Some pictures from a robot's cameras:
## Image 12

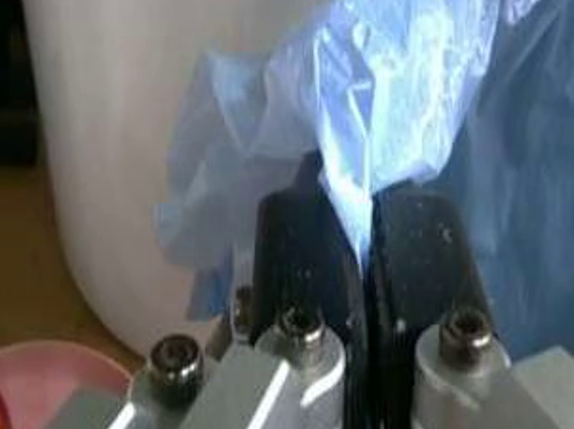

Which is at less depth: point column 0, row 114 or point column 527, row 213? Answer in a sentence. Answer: In the depth comparison of point column 0, row 114 and point column 527, row 213, the closer one is point column 527, row 213.
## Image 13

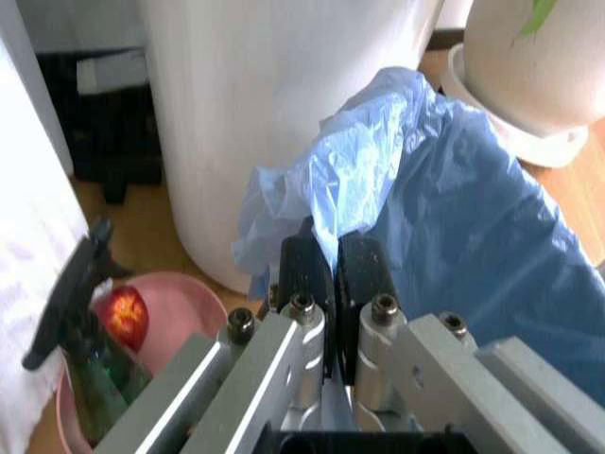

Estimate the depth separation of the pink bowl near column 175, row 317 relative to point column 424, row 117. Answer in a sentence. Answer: The camera's distance to the pink bowl near column 175, row 317 is greater than its distance to point column 424, row 117 by 0.247m.
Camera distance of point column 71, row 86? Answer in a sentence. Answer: Point column 71, row 86 has a depth from the camera of 0.589m.
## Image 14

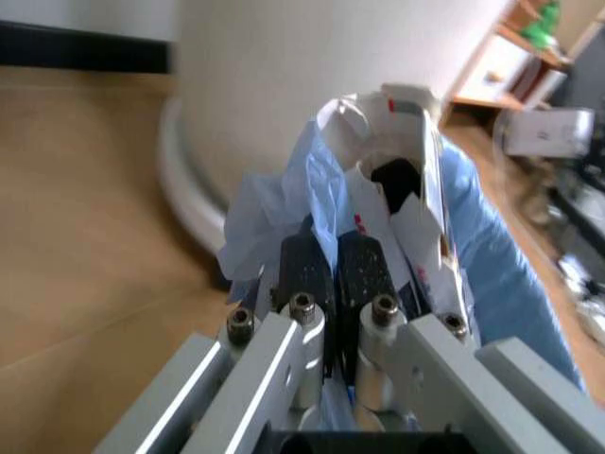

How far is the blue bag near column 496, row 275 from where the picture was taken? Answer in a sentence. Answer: In camera coordinates, the blue bag near column 496, row 275 has a depth of 0.221m.
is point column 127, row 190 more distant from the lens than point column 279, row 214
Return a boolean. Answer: True
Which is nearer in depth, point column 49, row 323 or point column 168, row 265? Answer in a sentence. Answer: Of the two, point column 49, row 323 and point column 168, row 265, the one nearest the camera is point column 49, row 323.
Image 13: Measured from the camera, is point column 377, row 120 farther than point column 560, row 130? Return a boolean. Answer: False
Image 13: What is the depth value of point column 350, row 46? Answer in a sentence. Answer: Relative to the camera, point column 350, row 46 sits at a depth of 0.274m.
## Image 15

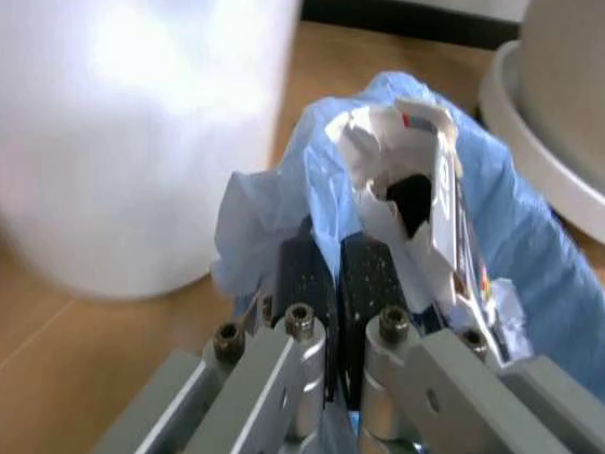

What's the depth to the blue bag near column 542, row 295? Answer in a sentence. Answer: The z-distance from the camera to the blue bag near column 542, row 295 is 0.222m.
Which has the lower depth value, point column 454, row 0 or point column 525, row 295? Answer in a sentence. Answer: Of the two, point column 454, row 0 and point column 525, row 295, the one nearest the camera is point column 525, row 295.
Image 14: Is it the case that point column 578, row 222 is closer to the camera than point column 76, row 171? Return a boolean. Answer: False
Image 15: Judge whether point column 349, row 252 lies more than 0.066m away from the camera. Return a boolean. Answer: True
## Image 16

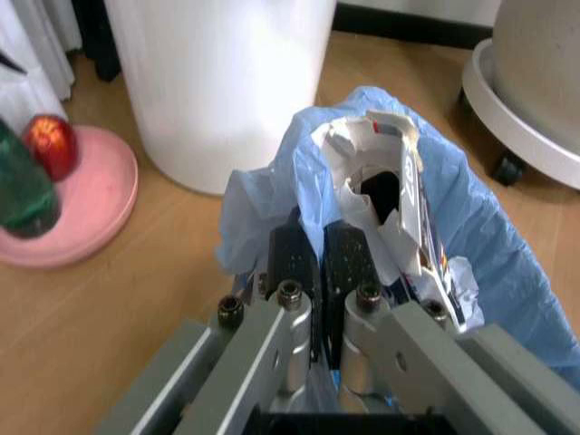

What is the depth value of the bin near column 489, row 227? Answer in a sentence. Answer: From where the picture was taken, the bin near column 489, row 227 is about 0.219m away.
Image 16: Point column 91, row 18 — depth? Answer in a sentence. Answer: The range from the camera to point column 91, row 18 is 0.636m.
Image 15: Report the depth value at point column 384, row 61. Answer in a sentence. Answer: The distance from the camera to point column 384, row 61 is 0.756m.
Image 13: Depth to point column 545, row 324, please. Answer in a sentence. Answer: The estimated depth of point column 545, row 324 from the camera is 0.210m.
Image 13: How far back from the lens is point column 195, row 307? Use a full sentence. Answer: The distance between the camera and point column 195, row 307 comes out to 0.446m.
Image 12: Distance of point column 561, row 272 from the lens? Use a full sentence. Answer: The distance between the camera and point column 561, row 272 comes out to 0.233m.
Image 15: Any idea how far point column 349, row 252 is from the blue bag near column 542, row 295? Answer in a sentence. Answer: Measured point to point, point column 349, row 252 and the blue bag near column 542, row 295 are 0.175m apart.
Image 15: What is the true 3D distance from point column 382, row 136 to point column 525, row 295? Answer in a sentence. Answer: Taking depth into account, point column 382, row 136 and point column 525, row 295 are 0.153m apart.
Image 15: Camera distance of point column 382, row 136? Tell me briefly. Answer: Point column 382, row 136 appears at a camera distance of 0.142m.
